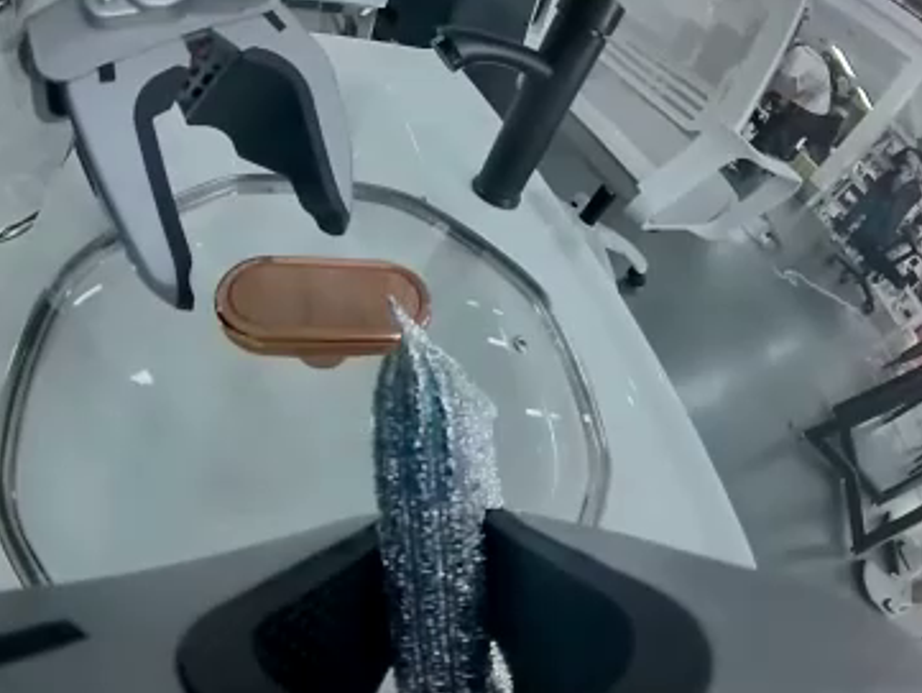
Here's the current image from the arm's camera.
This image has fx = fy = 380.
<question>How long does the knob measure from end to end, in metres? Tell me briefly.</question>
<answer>I'd say 0.07 meters.</answer>
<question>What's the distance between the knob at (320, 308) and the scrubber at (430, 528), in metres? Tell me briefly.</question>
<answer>They're about 0.08 meters apart.</answer>
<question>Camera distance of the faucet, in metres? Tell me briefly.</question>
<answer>Its depth is about 0.25 meters.</answer>
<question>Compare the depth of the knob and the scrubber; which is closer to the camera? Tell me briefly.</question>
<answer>The scrubber, it seems.</answer>
